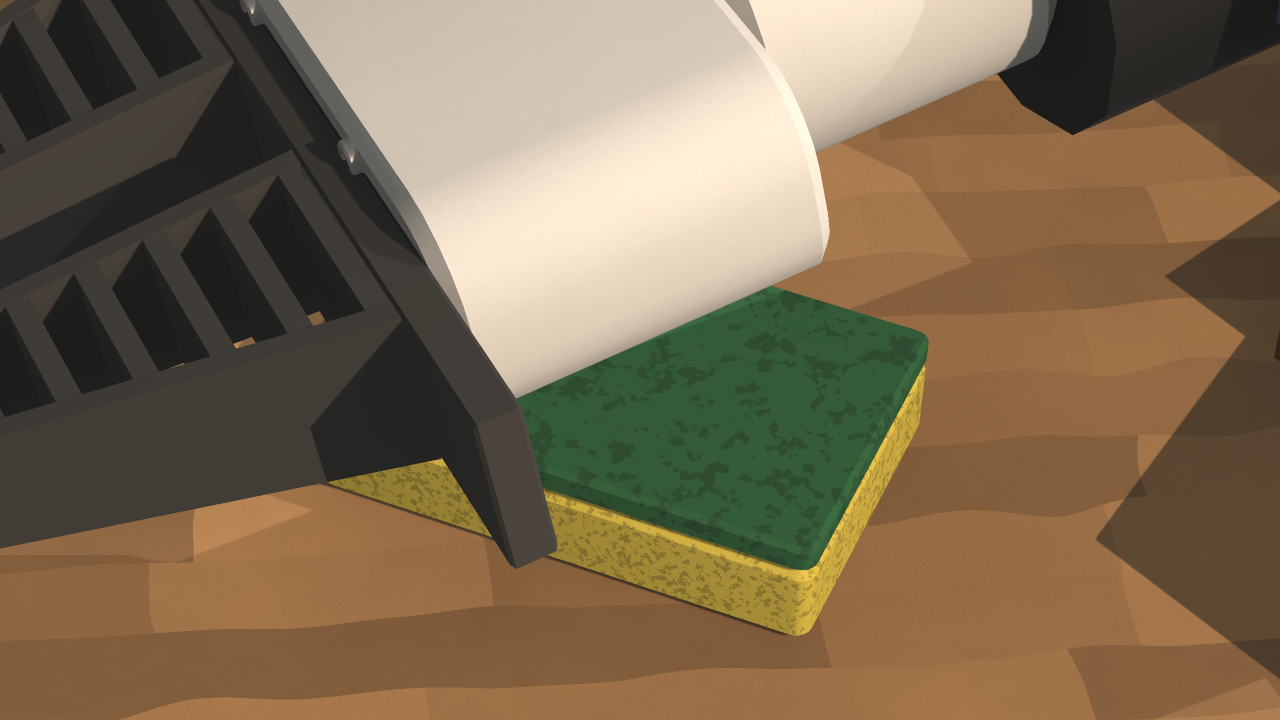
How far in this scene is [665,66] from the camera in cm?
48.4

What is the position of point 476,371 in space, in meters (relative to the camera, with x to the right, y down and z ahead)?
(-0.018, 0.001, 0.459)

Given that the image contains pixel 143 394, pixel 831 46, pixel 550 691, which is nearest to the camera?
pixel 143 394

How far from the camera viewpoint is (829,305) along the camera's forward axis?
0.787 meters

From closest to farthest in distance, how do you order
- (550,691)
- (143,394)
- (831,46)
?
(143,394), (831,46), (550,691)

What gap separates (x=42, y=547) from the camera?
76.7 centimetres

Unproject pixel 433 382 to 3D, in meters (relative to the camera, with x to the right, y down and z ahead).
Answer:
(-0.023, 0.003, 0.465)

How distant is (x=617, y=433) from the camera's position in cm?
76.0

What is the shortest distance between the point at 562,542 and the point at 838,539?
0.051 m

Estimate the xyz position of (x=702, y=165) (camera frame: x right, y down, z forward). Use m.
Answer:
(0.007, -0.023, 0.478)

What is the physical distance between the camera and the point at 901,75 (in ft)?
1.670

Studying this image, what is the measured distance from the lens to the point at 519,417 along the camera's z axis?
454 mm

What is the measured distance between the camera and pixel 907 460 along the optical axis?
2.599 ft

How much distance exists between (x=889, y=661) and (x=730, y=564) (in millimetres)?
35

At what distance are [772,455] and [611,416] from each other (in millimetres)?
31

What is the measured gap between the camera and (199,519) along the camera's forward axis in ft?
2.538

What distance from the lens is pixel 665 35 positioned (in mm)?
488

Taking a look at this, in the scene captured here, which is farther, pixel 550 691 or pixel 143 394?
pixel 550 691

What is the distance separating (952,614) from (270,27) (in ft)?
0.947

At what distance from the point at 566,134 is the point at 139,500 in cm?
6.5
